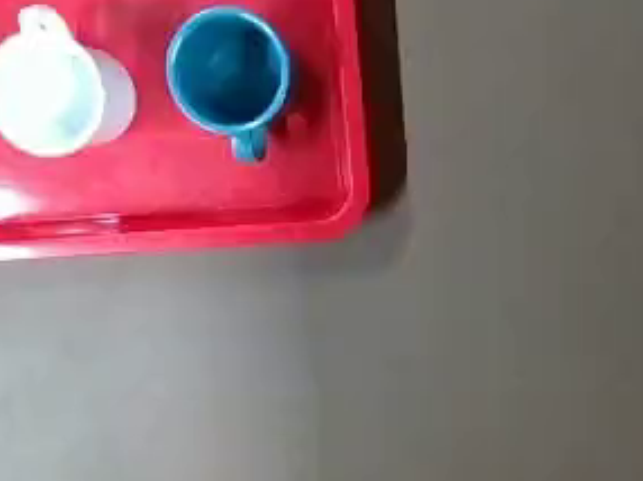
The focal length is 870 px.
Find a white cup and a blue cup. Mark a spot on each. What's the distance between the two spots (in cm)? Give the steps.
White cup: pixel (59, 95), depth ~ 55.0 cm
Blue cup: pixel (230, 66), depth ~ 58.5 cm
Gap across the image ~ 10.4 cm
Depth gap = 58.5 - 55.0 = 3.5 cm
Distance = sqrt(gap across the image**2 + depth gap**2) = sqrt(10.4**2 + 3.5**2) = 11.0 cm
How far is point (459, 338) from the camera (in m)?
0.632
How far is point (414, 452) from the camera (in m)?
0.652
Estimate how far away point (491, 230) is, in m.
0.614
